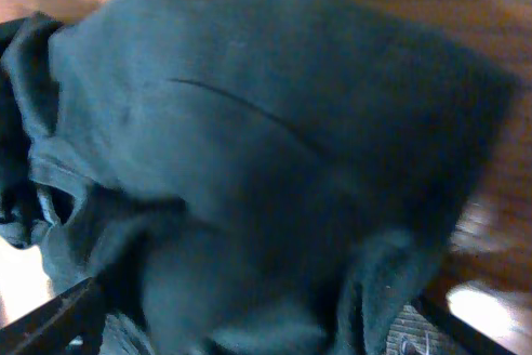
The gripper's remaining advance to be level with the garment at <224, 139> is 0.014 meters.
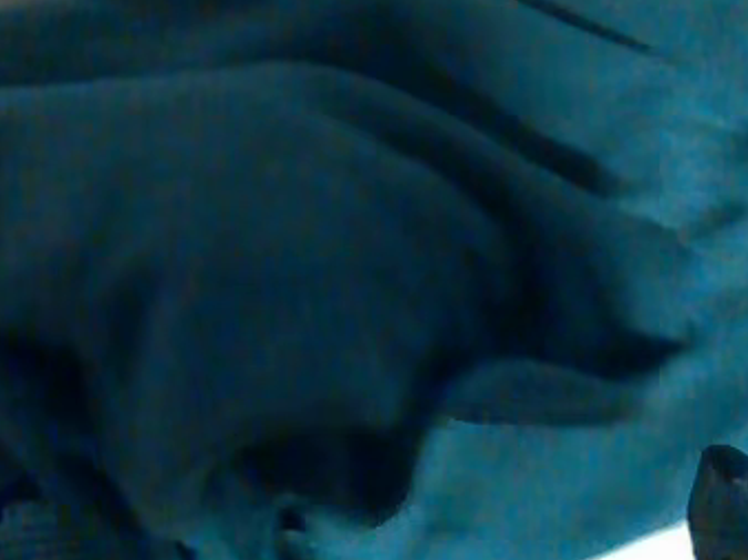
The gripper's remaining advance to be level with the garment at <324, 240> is 0.049 meters.
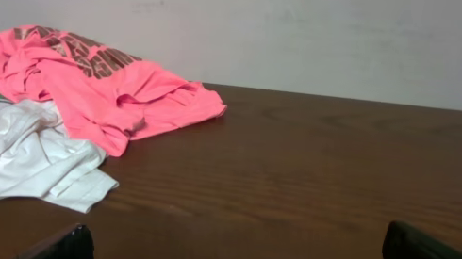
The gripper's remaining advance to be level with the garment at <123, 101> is 0.368 meters.
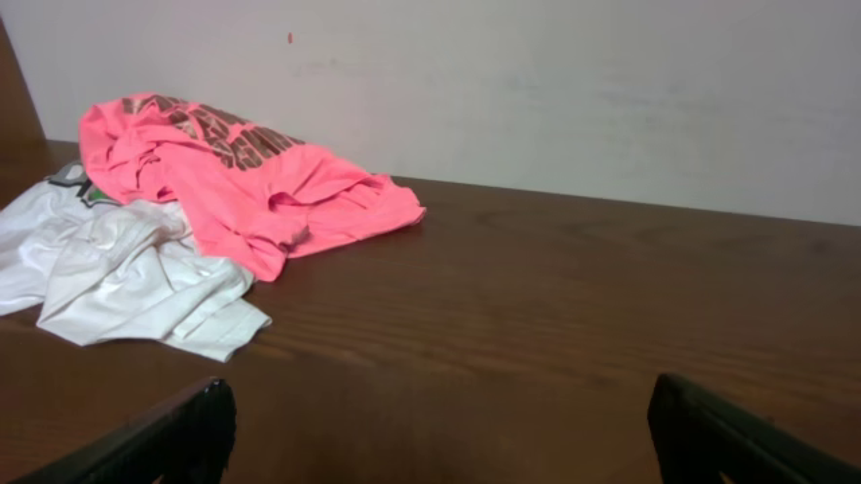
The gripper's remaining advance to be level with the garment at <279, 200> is 0.370 meters.
